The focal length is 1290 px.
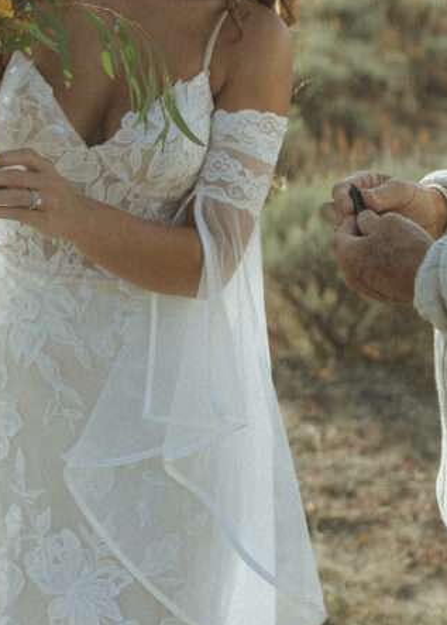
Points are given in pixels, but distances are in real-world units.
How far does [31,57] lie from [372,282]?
3.05 feet

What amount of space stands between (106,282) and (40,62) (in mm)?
509

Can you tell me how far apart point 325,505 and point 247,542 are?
273 cm

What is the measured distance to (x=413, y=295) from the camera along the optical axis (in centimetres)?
229

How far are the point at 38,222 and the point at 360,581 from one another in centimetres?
284

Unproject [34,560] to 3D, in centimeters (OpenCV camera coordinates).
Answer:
(-40, 52, 272)

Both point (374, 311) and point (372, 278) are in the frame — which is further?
point (374, 311)

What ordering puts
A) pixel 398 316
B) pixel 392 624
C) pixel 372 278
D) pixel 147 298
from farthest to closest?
1. pixel 398 316
2. pixel 392 624
3. pixel 147 298
4. pixel 372 278

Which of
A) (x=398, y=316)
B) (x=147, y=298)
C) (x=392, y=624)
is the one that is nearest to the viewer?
(x=147, y=298)

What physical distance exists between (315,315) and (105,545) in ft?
13.3

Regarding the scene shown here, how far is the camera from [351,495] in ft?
18.1

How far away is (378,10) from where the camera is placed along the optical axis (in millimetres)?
14245

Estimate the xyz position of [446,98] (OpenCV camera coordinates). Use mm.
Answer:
(2040, -1969, 11896)

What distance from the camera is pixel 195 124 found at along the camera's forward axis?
2.75m

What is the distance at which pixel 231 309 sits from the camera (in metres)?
2.82

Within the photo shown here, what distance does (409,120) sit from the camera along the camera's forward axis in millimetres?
11000

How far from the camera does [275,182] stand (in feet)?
9.98

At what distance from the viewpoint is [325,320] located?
21.9ft

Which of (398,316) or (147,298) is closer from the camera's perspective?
(147,298)

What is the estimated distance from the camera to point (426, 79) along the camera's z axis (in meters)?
12.2

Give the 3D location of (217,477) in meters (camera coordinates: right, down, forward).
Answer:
(-0.01, 0.35, 2.76)

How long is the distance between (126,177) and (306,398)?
3682 millimetres

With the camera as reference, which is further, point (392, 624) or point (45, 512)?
point (392, 624)
